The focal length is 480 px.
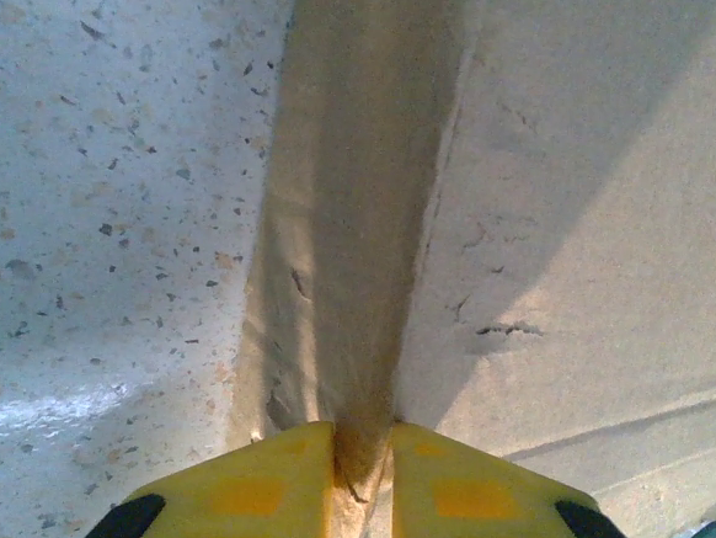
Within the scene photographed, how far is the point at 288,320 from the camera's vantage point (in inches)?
4.29

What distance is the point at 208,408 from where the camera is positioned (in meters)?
0.12

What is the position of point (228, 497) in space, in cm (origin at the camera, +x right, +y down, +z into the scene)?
(-1.9, 3.3, 6.9)

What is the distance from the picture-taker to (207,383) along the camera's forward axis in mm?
122

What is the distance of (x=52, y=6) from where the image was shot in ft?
0.27

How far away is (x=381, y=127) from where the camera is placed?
0.08 m

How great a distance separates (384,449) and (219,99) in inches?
3.15

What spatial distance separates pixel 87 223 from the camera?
96 mm

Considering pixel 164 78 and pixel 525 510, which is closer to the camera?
pixel 525 510

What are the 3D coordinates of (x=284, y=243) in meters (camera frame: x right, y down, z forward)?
(-0.017, -0.006, 0.109)

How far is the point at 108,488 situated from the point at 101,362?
1.37 inches

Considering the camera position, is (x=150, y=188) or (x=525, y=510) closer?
(x=525, y=510)

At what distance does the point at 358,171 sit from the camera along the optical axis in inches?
3.54

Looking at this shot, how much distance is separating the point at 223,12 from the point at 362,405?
0.08 m

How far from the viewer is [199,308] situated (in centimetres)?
11.5

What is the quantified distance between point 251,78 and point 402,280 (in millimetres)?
58
